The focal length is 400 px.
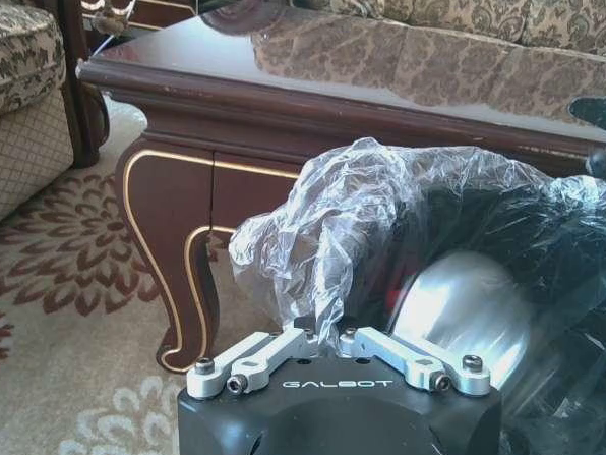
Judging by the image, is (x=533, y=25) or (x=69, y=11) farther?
(x=533, y=25)

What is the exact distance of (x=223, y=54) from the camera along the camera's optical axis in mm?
478

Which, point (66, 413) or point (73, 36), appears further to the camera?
point (73, 36)

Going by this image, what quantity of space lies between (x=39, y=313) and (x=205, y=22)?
60.3cm

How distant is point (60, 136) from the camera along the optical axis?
1.033 meters

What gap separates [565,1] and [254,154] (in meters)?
2.065

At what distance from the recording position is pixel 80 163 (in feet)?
3.830

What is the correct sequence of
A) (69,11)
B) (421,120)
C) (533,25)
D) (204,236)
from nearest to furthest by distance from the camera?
(421,120), (204,236), (69,11), (533,25)

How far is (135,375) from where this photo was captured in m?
0.667

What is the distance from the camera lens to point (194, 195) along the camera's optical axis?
0.490 metres

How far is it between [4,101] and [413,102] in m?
0.745

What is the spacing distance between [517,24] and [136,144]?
2.034m

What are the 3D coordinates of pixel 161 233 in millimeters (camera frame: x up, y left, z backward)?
(-8, 187, -527)

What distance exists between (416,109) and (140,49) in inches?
11.89

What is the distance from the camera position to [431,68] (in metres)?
0.602

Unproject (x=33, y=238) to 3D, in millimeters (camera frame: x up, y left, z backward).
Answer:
(-26, 616, -907)

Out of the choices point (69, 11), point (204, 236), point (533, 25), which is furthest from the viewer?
point (533, 25)

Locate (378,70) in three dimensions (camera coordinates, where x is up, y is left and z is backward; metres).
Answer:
(0.209, -0.101, -0.535)

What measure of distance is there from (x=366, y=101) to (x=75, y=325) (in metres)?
0.661

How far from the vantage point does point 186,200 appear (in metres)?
0.493

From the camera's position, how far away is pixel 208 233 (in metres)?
0.523

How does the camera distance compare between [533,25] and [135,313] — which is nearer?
[135,313]

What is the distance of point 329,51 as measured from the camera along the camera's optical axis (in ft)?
1.985
